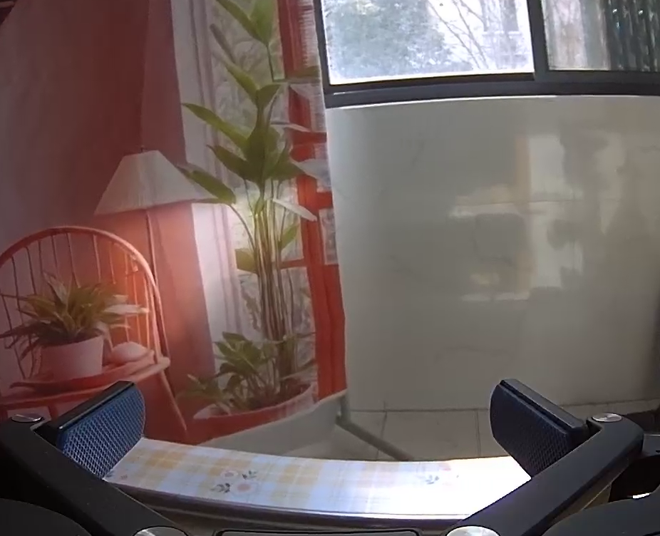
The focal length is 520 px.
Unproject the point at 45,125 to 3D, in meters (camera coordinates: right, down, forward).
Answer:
(-0.585, -0.292, 0.965)

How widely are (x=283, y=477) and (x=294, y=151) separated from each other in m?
0.846

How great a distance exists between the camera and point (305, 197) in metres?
1.349

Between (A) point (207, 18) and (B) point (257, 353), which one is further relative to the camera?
(B) point (257, 353)

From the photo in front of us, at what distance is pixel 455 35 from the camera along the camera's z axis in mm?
1535

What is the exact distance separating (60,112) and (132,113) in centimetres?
16.0

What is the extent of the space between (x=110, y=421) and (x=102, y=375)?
113.2cm

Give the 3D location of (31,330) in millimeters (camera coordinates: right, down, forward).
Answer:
(-640, 136, 1015)

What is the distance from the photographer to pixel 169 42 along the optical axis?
42.54 inches

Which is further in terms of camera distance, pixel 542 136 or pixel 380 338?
pixel 380 338

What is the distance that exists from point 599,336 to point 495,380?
1.206 ft

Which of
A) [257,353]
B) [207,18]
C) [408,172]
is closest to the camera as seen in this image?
[207,18]

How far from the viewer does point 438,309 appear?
1.611 metres

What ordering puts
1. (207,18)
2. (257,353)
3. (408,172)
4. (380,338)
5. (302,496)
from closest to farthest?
(302,496), (207,18), (257,353), (408,172), (380,338)

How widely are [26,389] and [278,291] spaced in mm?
662

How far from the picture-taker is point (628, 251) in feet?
4.739

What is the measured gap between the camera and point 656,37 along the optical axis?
1420mm

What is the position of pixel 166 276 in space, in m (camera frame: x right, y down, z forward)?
(-0.370, 0.019, 1.175)

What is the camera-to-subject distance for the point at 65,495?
65 mm

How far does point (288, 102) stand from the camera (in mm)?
1277

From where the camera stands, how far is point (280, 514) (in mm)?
574

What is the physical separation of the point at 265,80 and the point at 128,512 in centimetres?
126.9

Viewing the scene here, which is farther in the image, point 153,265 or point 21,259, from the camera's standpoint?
point 153,265
